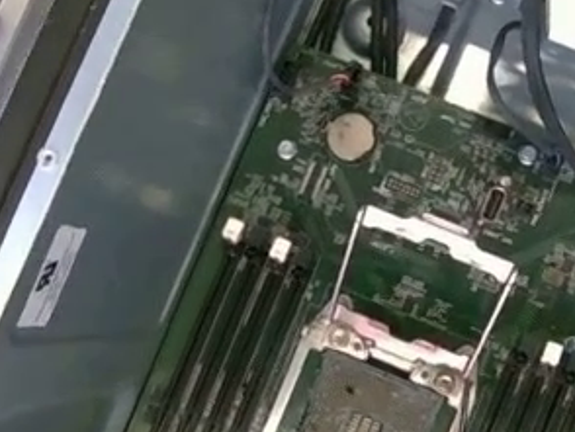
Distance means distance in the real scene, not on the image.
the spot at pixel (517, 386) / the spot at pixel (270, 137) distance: 14.5 centimetres
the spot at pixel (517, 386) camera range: 30.0 centimetres
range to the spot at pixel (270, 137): 33.5 centimetres
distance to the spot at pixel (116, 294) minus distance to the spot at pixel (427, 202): -4.8 centimetres
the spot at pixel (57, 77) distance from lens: 19.0 centimetres
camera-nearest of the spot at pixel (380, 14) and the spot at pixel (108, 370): The spot at pixel (108, 370)
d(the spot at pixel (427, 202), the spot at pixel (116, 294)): 12.8 centimetres
